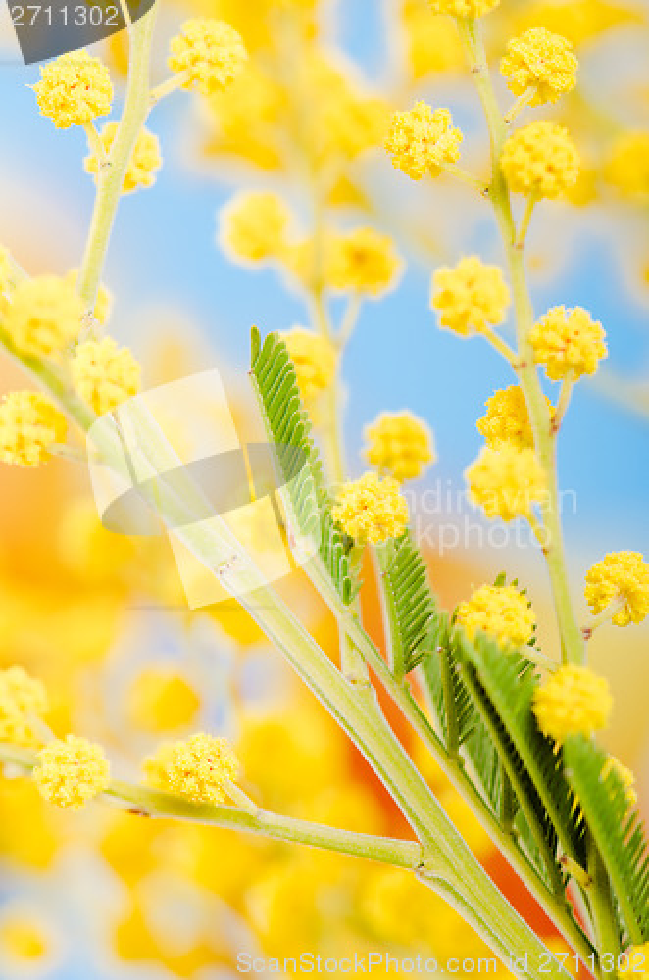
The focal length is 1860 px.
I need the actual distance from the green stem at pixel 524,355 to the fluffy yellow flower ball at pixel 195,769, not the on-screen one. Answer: approx. 4.5 cm
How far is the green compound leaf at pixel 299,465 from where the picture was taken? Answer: approx. 16.2 cm
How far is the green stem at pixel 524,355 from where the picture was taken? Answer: approx. 15.4 cm
